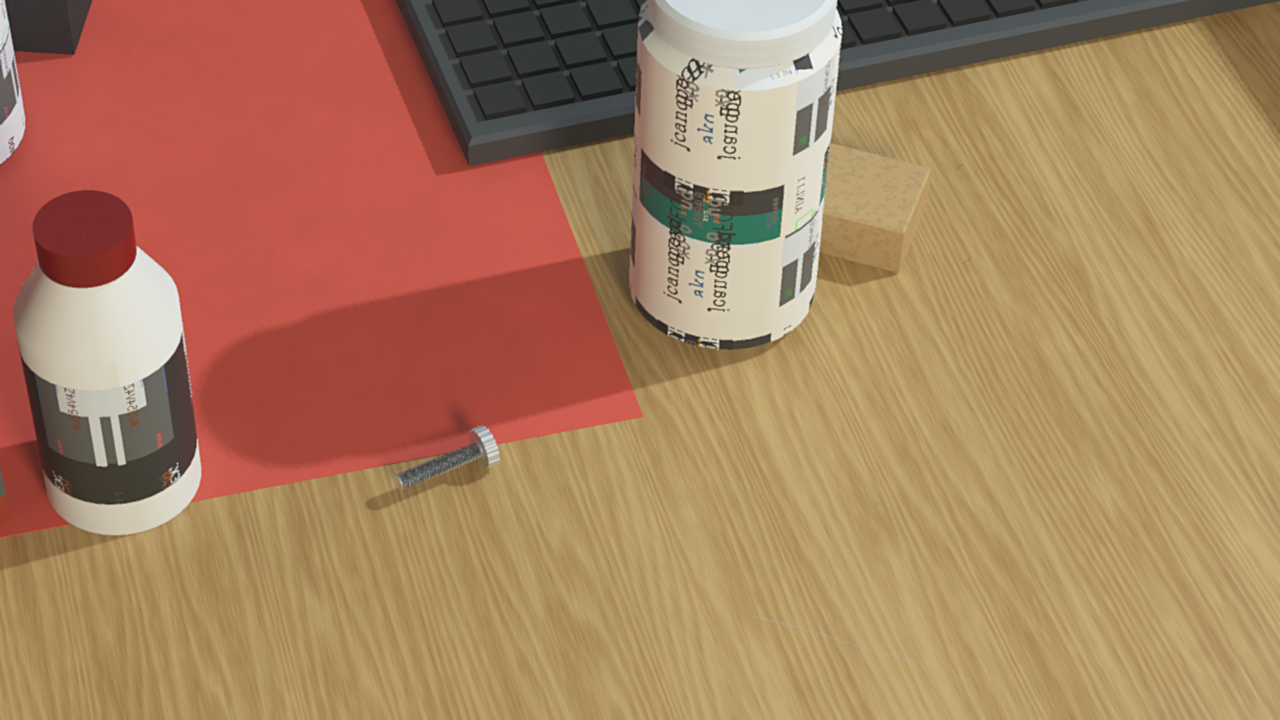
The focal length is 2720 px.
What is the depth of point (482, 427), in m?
0.907
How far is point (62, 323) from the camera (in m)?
0.828
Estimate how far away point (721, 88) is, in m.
0.863
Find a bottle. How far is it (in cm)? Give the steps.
Location: (106, 370)
Edges: (24, 376), (185, 347)
Size in the image = sqrt((185 - 24)^2 + (376 - 347)^2) = 164 px
True size: about 5.0 cm
Depth = focal length * true size / size in the image = 2720 * 5.0 / 164 = 82.9 cm
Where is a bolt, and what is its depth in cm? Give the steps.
Location: (453, 459)
Edges: (396, 482), (495, 443)
Size in the image = sqrt((495 - 396)^2 + (482 - 443)^2) = 106 px
True size: about 3.5 cm
Depth = focal length * true size / size in the image = 2720 * 3.5 / 106 = 89.8 cm
